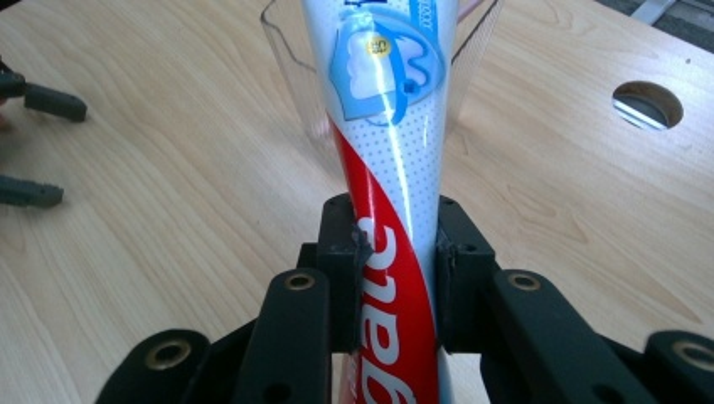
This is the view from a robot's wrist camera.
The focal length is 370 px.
| the toothpaste tube at x=383, y=169 camera depth (centimeters) | 7.6 |
| distance from the toothpaste tube at x=383, y=169 to pixel x=280, y=125 (centimeters) | 24.2 |
| depth reading for pixel x=280, y=125 (centimeters) | 30.1 |
| pixel x=177, y=312 depth value (centimeters) | 24.1 |
| sensor-to-pixel x=159, y=74 distance (centimeters) | 33.9 |
| lens-to-pixel x=327, y=256 distance (centimeters) | 7.2 |
| measured distance pixel x=159, y=74 to pixel x=223, y=197 (centimeters) | 15.6 |
